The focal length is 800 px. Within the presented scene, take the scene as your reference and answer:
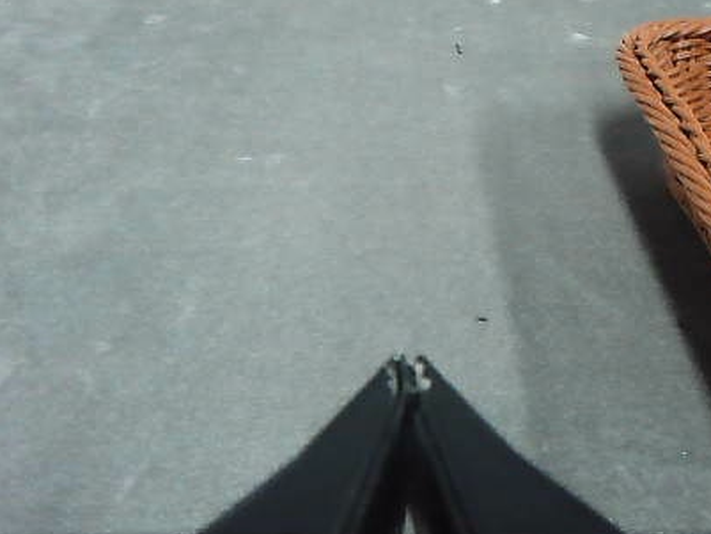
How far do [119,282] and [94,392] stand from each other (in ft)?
0.194

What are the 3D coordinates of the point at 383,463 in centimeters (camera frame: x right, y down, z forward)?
(0.4, 2.4, 10.1)

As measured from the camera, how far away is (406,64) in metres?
0.478

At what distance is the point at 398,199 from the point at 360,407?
0.263m

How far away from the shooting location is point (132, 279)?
1.105ft

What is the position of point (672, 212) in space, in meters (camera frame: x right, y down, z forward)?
(0.140, -0.024, 0.346)

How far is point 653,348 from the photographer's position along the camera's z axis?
0.285m

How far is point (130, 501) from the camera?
254 mm

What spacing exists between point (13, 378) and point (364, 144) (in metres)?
0.196

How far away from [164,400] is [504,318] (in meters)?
0.126

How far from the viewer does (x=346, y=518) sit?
84mm

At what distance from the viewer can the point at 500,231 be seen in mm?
344

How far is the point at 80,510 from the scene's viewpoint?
253 millimetres

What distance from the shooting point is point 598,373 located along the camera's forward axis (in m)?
0.278

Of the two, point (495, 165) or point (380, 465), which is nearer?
point (380, 465)

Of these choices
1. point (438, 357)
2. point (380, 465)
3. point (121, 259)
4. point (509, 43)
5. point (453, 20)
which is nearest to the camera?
point (380, 465)

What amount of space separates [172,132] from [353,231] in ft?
0.446

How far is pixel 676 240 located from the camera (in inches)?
13.01

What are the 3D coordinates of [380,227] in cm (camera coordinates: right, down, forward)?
(1.1, -1.7, 35.3)

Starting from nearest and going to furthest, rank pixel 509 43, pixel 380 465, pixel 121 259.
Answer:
pixel 380 465, pixel 121 259, pixel 509 43

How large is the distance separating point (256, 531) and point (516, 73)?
16.37 inches

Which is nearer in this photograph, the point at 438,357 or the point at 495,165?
the point at 438,357

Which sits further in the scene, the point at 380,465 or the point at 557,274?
the point at 557,274
